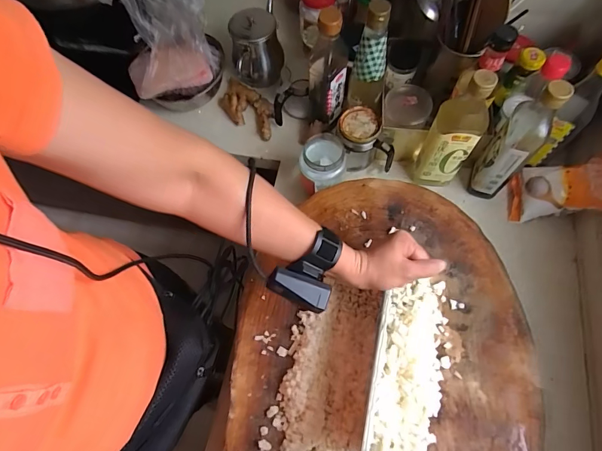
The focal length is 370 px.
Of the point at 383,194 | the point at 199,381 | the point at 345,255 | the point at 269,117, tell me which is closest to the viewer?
the point at 345,255

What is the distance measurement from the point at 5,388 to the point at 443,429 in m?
0.45

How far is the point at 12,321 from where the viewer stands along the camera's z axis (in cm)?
21.3

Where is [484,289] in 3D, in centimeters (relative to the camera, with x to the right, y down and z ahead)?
(26.1, 9.1, 52.1)

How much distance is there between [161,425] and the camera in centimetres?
46.0

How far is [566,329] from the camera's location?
23.06 inches

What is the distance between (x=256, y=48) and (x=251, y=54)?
0.01 meters

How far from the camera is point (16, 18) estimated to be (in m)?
0.21

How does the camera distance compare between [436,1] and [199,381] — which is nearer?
[199,381]

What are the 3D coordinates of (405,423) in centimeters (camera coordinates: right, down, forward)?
(12.5, 23.8, 44.0)

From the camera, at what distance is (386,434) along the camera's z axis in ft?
1.44

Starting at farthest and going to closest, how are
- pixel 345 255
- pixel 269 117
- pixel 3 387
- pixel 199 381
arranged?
pixel 269 117
pixel 199 381
pixel 345 255
pixel 3 387

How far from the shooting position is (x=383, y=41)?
1.809ft

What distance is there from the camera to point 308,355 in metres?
0.47

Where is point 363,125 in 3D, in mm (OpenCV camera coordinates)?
(107, -172, 629)

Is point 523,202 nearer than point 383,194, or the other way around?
point 383,194

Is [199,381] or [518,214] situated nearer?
[199,381]

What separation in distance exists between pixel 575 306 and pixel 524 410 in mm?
231

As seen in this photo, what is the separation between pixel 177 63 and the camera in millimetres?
662

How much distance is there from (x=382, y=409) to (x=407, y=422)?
33 mm

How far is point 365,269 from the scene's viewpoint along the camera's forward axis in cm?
42.1

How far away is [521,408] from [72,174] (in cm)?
55.8

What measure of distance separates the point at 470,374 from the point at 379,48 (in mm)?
483
